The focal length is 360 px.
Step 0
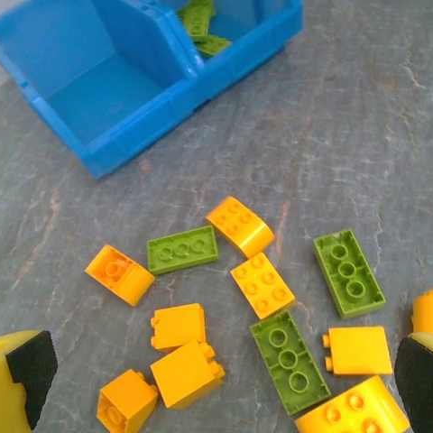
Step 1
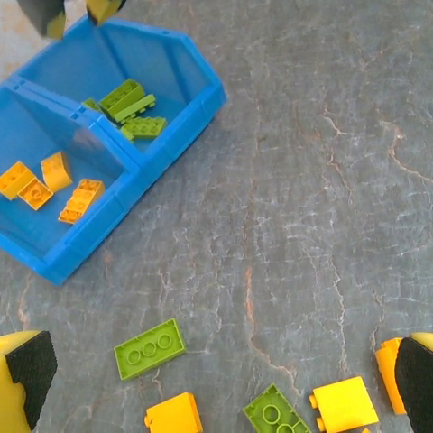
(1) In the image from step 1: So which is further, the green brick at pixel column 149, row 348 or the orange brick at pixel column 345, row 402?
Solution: The green brick, it's more distant.
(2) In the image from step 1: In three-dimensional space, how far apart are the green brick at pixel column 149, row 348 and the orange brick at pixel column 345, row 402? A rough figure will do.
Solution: That's roughly 0.17 m.
